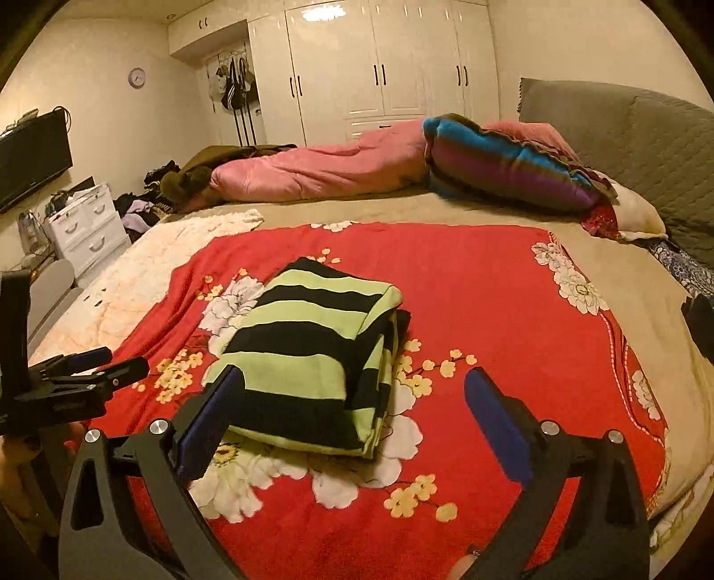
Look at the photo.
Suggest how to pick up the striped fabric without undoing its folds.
Grip all the layers together and lift slowly
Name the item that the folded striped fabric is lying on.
The red flowered blanket
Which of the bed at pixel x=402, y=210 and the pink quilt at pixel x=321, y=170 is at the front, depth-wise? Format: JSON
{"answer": "bed"}
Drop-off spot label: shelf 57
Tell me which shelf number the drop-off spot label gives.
The label gives shelf 57.
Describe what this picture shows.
A two-jawed gripper is over a bed with a folded green and black striped fabric on a red flowered blanket, with rolled-up bedding and white cupboards behind.
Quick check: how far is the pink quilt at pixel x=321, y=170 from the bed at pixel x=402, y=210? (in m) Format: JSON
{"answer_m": 0.323}
